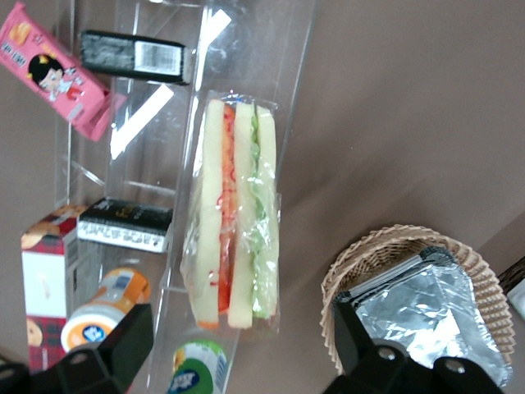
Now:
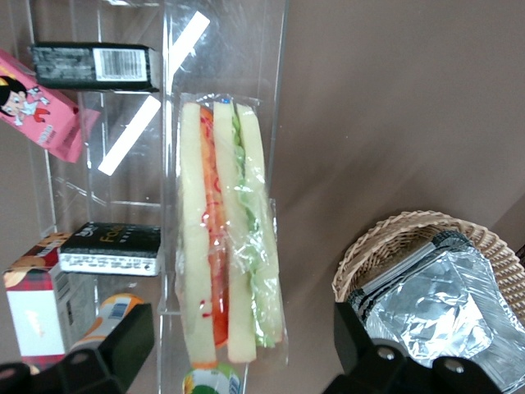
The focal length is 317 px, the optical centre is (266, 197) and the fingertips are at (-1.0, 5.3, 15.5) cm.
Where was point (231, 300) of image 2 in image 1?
[235, 274]
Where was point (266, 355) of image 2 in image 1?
[259, 327]
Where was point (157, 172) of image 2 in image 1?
[175, 159]
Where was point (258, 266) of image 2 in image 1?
[262, 248]
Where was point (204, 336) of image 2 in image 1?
[210, 301]
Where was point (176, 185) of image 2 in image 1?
[194, 171]
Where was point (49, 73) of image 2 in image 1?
[94, 58]
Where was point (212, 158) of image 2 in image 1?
[231, 151]
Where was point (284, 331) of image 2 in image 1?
[277, 307]
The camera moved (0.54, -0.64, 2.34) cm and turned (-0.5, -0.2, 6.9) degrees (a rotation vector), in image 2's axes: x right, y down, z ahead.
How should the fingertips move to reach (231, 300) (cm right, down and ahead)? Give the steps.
In image 1: (235, 274)
Lens distortion: small
Without the rotation = (235, 274) rotated by (0.5, 0.2, -6.9) degrees = (245, 274)
Shift in y = 274 - 300 = -26 px
Pixels from centre = 274 - 197 = 77 px
Depth = (focal length * move down - pixels from centre * move ahead) / shift = (317 * (-0.64) - 77 * 2.34) / (-26) = (-202.88 - 180.18) / (-26) = -383.06 / (-26) = 14.7 cm
Right of the camera = (x - centre x) * depth / focal length = (231 - 266) * 14.7 / 317 = -1.6 cm
Down from the camera = (y - centre y) * depth / focal length = (300 - 197) * 14.7 / 317 = 4.8 cm
From the fingertips = (right, down, depth) - fingertips = (-1.6, 4.8, 14.7) - (-1.0, 5.3, 15.5) = (-0.6, -0.5, -0.8) cm
Between the fingers? yes
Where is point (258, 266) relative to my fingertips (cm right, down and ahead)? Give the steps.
In image 1: (262, 248)
Lens distortion: small
Without the rotation = (262, 248) rotated by (0.5, 0.2, -6.9) degrees = (269, 245)
Shift in y = 245 - 266 = -21 px
Pixels from centre = 245 - 197 = 48 px
Depth = (focal length * move down - pixels from centre * move ahead) / shift = (317 * (-0.64) - 48 * 2.34) / (-21) = (-202.88 - 112.32) / (-21) = -315.2 / (-21) = 15.0 cm
Right of the camera = (x - centre x) * depth / focal length = (258 - 266) * 15.0 / 317 = -0.4 cm
Down from the camera = (y - centre y) * depth / focal length = (266 - 197) * 15.0 / 317 = 3.3 cm
From the fingertips = (right, down, depth) - fingertips = (-0.4, 3.3, 15.0) - (-1.0, 5.3, 15.5) = (0.6, -2.0, -0.5) cm
Between the fingers? no
